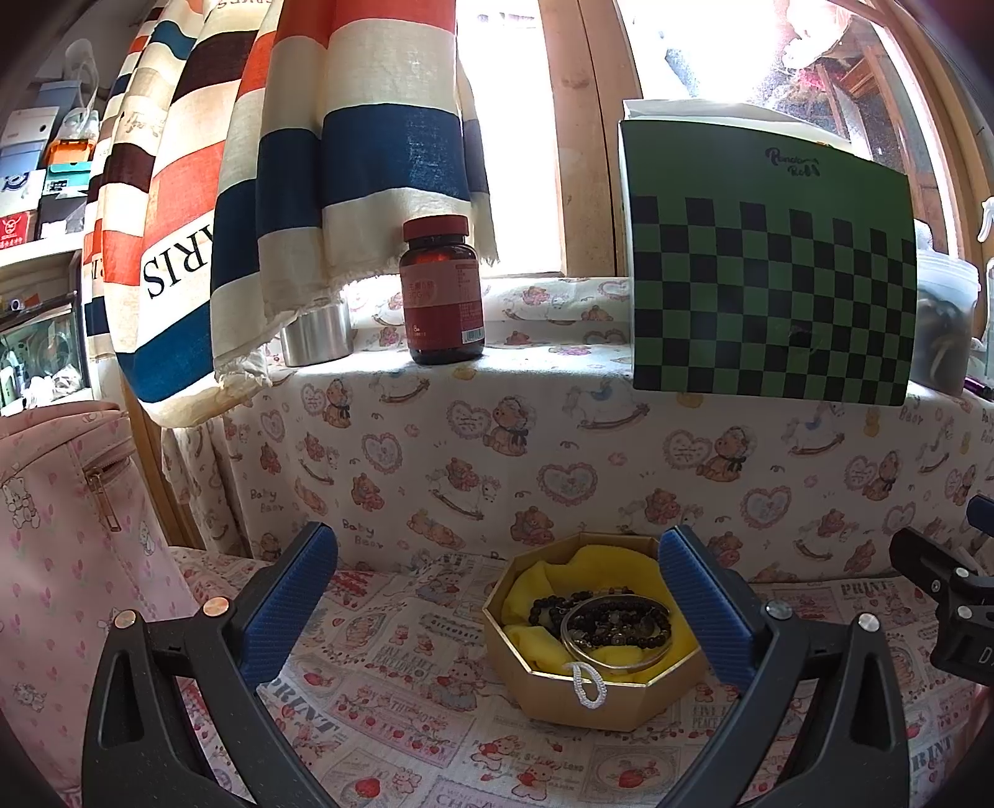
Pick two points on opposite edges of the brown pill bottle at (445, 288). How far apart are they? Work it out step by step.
Physical size ≈ 5.3 cm
Edges: (402, 293), (479, 285)
Size in the image = √((479 - 402)² + (293 - 285)²) = 77 px
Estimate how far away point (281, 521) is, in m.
0.340
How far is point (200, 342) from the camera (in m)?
0.279
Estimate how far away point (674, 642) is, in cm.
14.6
